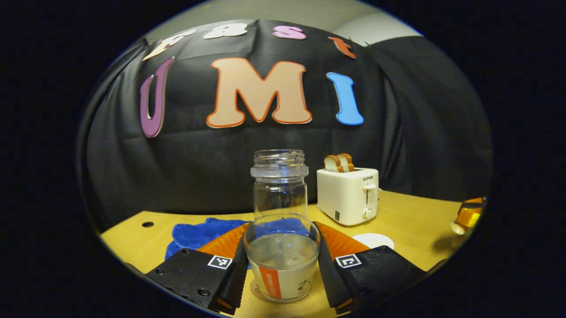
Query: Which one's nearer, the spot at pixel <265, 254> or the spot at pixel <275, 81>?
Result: The spot at pixel <265, 254>
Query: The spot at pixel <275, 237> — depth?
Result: 0.089 metres
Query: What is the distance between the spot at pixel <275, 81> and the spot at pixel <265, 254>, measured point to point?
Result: 0.524 metres
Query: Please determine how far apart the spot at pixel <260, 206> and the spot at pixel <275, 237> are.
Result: 0.029 metres
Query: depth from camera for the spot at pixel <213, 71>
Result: 0.367 metres
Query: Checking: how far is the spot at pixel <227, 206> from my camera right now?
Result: 0.445 metres
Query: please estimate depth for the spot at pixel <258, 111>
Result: 0.419 metres
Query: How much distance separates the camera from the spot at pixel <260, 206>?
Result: 0.096 metres
